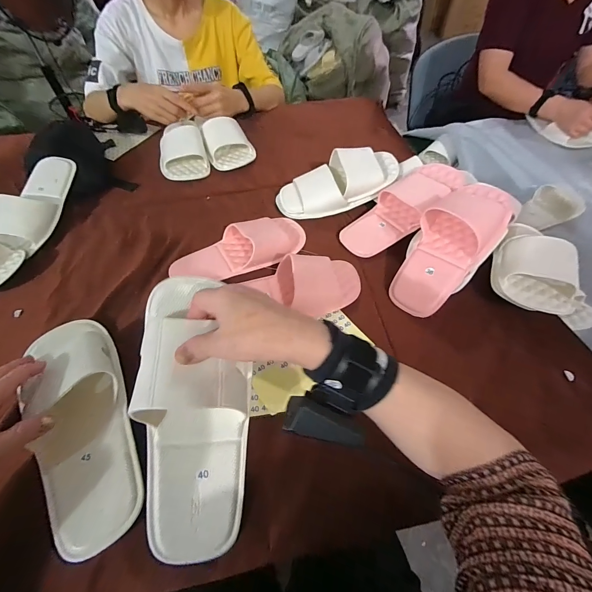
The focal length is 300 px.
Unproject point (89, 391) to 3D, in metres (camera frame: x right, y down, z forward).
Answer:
(-0.259, 0.120, 0.377)

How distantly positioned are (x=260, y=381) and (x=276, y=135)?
65.0 cm

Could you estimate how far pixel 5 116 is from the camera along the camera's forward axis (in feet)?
4.58

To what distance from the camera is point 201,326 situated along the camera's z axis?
295 mm

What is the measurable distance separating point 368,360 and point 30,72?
2.77 metres

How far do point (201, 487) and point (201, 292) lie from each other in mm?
196

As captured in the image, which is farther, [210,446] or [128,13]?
[128,13]

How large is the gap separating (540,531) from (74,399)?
1.518 ft

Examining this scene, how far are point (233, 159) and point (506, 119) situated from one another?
978mm

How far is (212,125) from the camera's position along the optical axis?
67.4cm

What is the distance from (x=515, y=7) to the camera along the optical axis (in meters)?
1.04

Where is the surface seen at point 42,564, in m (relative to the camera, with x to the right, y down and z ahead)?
(-0.247, 0.262, 0.293)

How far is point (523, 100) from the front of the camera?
3.243 feet

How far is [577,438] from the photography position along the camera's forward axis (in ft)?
1.19

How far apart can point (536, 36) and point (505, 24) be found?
116mm

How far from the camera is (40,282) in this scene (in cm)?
50.4

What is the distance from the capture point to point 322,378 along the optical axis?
0.815ft

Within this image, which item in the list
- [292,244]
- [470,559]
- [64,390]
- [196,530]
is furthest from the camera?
[292,244]

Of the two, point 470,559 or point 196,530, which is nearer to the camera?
point 470,559

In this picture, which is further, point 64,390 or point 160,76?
point 160,76

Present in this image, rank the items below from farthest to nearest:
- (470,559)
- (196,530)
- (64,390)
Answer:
(64,390), (196,530), (470,559)

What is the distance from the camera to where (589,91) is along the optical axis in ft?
3.35

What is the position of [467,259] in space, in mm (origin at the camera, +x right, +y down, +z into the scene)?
(250, -53, 438)
